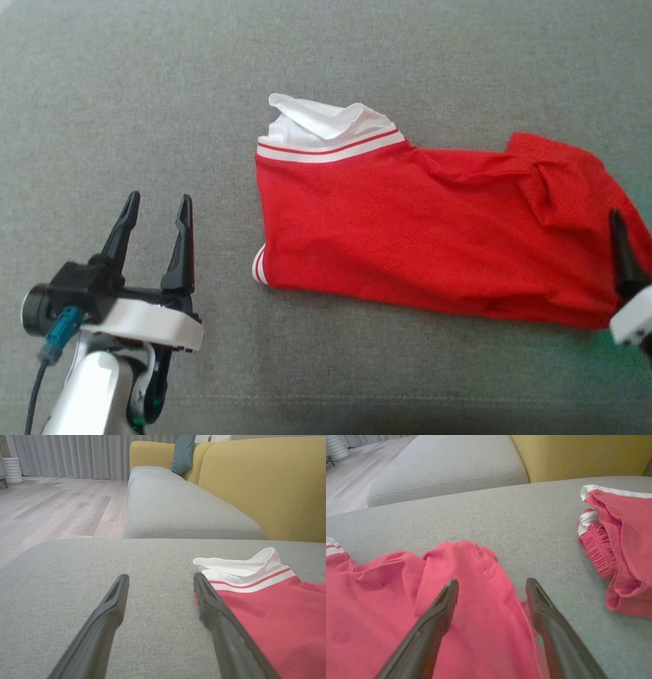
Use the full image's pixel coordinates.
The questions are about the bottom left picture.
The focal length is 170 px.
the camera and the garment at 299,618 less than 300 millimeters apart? yes
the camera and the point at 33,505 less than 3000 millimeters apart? yes
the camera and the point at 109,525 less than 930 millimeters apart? no
